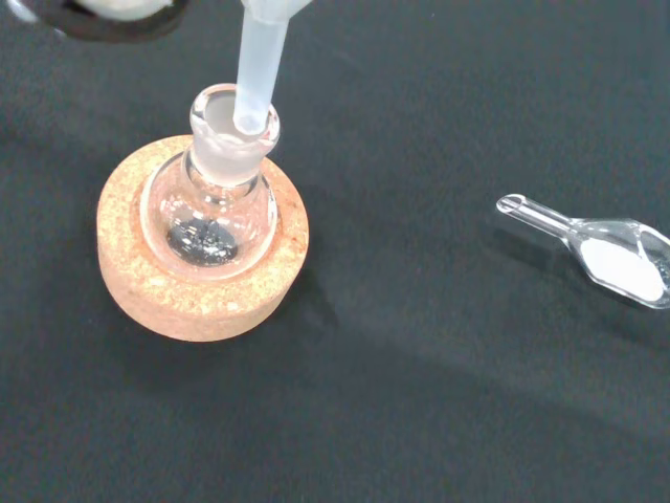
Operator: How far away does the surface at (x=161, y=278) sit from the point where this was shot? (Unit: cm) Round it.
Robot: 23cm
Operator: closer one? the surface at (x=315, y=223) / the surface at (x=552, y=114)
Robot: The surface at (x=315, y=223)
Operator: Between the surface at (x=161, y=278) and the surface at (x=552, y=114), how far is it? (Unit: cm) Round it.
Robot: 25cm
Operator: What is the distance between the camera and the surface at (x=618, y=187)? (Unit: cm) Round it.
Robot: 36cm
Operator: Need depth of the surface at (x=147, y=242) from the camera. (Unit: cm) Round it.
Robot: 23cm
